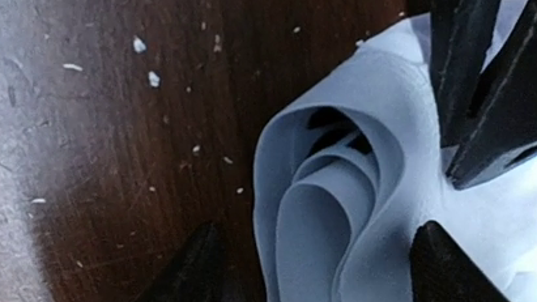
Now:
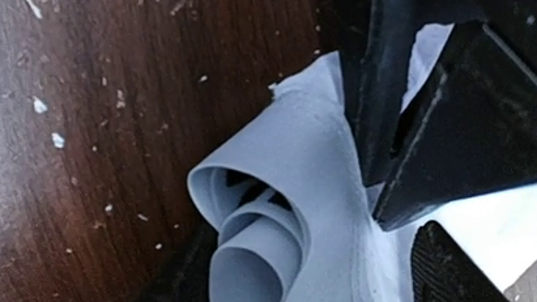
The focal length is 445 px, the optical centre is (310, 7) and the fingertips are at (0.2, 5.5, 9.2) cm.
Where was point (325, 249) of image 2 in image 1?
[398, 199]
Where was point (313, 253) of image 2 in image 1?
[386, 200]
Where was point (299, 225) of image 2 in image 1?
[377, 168]
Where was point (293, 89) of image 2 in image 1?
[378, 46]
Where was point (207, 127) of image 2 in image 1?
[296, 76]
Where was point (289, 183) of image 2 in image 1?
[377, 127]
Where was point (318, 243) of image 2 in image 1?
[392, 191]
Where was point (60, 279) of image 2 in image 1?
[140, 217]
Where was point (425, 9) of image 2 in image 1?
out of view
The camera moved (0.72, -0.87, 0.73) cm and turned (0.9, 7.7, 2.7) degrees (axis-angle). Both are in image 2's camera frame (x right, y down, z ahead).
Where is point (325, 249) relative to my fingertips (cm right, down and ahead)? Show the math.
In image 1: (398, 199)
Lens distortion: too large to triangulate
Depth ≈ 8.6 cm
Right of the camera ≈ 0.3 cm
Down from the camera ≈ 5.2 cm
From the fingertips = (right, down, depth) - fingertips = (0.3, 5.2, 8.6) - (0.2, 5.5, 9.2) = (0.1, -0.3, -0.6) cm
Between the fingers? yes
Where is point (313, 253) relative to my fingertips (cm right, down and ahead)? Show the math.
In image 1: (386, 200)
Lens distortion: too large to triangulate
Depth ≈ 8.4 cm
Right of the camera ≈ 0.1 cm
Down from the camera ≈ 5.2 cm
From the fingertips = (right, down, depth) - fingertips = (0.1, 5.2, 8.4) - (0.2, 5.5, 9.2) = (-0.1, -0.3, -0.8) cm
Between the fingers? yes
